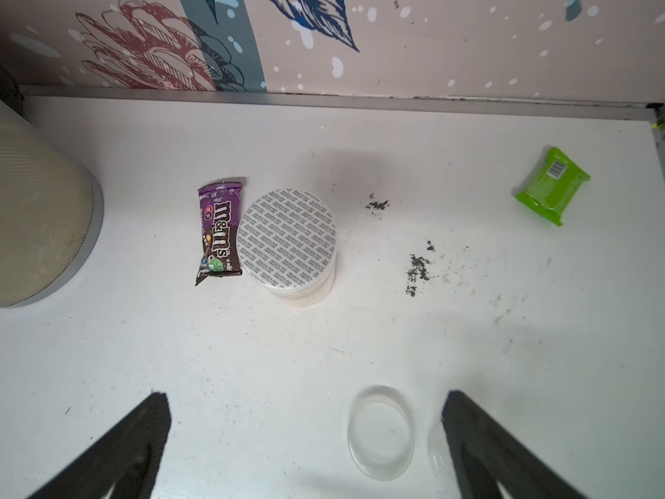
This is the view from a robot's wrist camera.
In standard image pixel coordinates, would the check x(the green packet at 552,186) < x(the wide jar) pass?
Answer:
no
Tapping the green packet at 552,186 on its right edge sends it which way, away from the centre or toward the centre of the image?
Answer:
toward the centre
